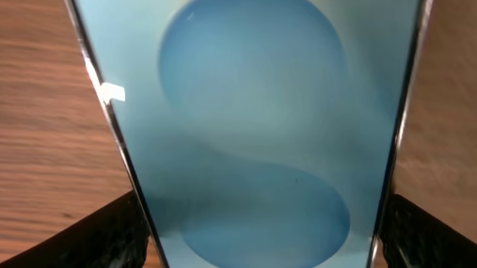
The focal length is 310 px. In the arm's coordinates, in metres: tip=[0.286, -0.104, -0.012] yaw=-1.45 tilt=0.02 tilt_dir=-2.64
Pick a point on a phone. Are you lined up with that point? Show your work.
Phone: pixel (249, 27)
Going straight down, the gripper lands at: (267, 207)
Offset right in the picture ~ -0.004 m
Offset up in the picture ~ 0.056 m
Picture right, in the arm's axes = (cos(yaw), sin(yaw)) = (cos(-1.45), sin(-1.45)) = (0.121, -0.993)
Picture up, in the arm's axes = (-sin(yaw), cos(yaw)) = (0.993, 0.121)
Move = offset right * picture right + offset up * picture up = -0.004 * (0.121, -0.993) + 0.056 * (0.993, 0.121) = (0.055, 0.011) m
New position = tip + move = (0.286, -0.104) + (0.055, 0.011) = (0.341, -0.093) m
Length of the move = sqrt(0.055**2 + 0.011**2) = 0.056 m
Lined up (within 0.02 m)? 0.056 >= 0.02, so no
